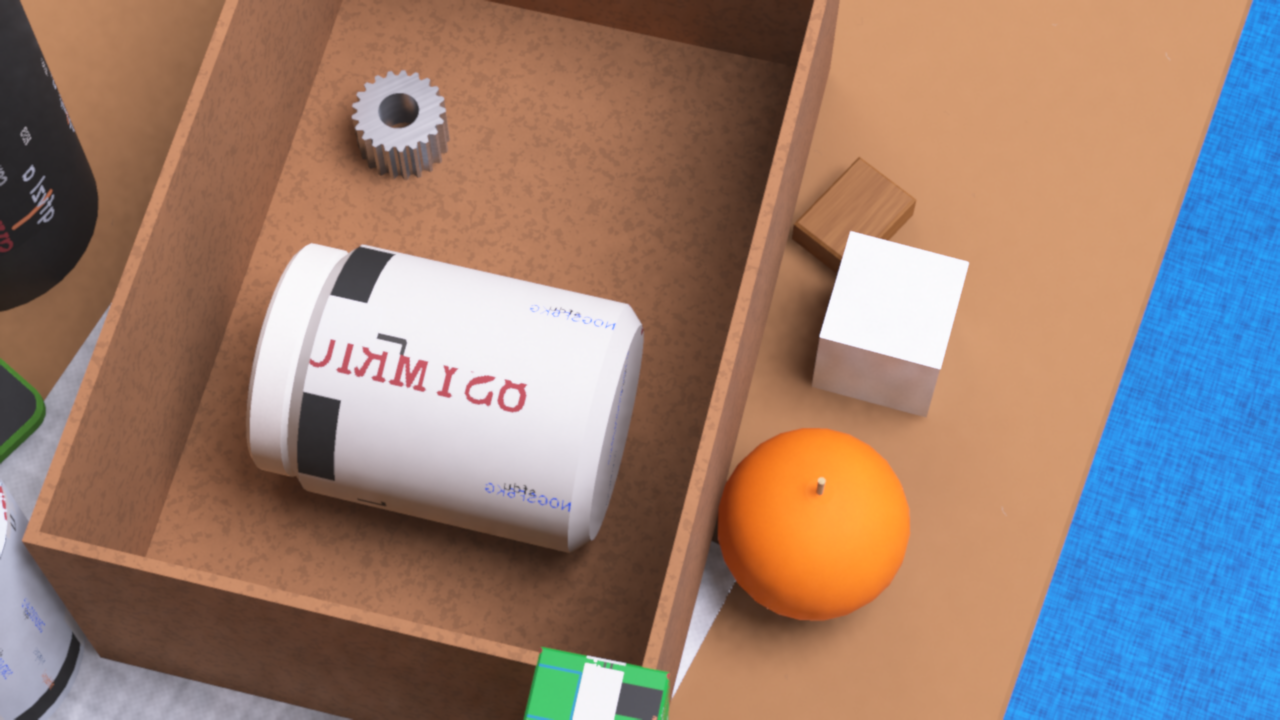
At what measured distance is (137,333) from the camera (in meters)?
0.80

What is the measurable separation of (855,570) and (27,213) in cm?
32.3

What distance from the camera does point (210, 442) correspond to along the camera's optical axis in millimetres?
884

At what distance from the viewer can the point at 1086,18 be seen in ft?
3.17

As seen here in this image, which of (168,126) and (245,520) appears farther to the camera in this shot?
(168,126)

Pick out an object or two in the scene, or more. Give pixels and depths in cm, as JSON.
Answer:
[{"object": "jar", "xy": [445, 393], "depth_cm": 79.8}, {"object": "gear", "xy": [394, 109], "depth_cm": 92.9}]

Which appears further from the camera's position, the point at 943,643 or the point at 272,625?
the point at 943,643

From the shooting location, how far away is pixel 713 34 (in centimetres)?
94.4

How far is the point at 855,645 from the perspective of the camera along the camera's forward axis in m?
0.86

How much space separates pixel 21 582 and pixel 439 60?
11.45 inches

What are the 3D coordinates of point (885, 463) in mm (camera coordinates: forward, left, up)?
(834, -85, -36)

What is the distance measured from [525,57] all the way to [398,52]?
50 millimetres

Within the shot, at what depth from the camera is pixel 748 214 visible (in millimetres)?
923

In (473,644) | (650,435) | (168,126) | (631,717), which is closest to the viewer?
(631,717)

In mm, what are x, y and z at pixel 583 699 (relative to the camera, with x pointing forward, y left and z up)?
(662, 16, -93)

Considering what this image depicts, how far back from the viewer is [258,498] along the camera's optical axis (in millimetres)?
874

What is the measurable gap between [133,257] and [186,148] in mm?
45

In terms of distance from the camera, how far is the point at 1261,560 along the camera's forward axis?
1.56 metres
